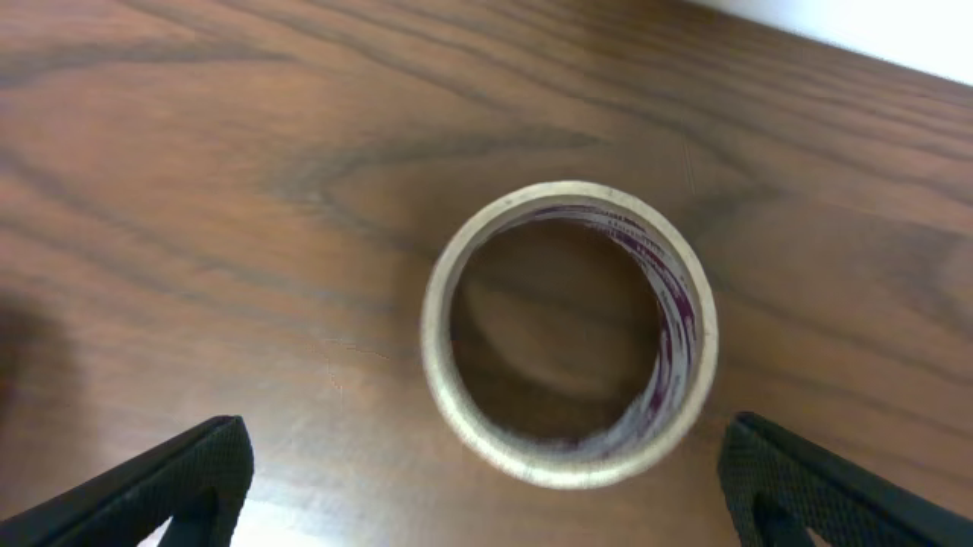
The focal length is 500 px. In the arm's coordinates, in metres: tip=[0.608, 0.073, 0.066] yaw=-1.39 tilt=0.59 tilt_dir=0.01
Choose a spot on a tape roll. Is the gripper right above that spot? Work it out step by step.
Tape roll: at (589, 462)
Spot straight below the gripper: (457, 408)
Gap right in the image ~ 0.038 m
Gap up in the image ~ -0.013 m
Image right, in the arm's axes = (cos(yaw), sin(yaw)) = (cos(-1.39), sin(-1.39)) = (0.180, -0.984)
Image up, in the arm's axes = (-sin(yaw), cos(yaw)) = (0.984, 0.180)
Move = gap right * image right + gap up * image up = 0.038 * (0.180, -0.984) + (-0.013) * (0.984, 0.180) = (-0.006, -0.040) m
Goal = tip + move = (0.608, 0.073) + (-0.006, -0.040) = (0.602, 0.033) m
Distance to move = sqrt((-0.006)**2 + (-0.040)**2) = 0.040 m
Lined up (within 0.02 m)? 0.040 >= 0.02, so no
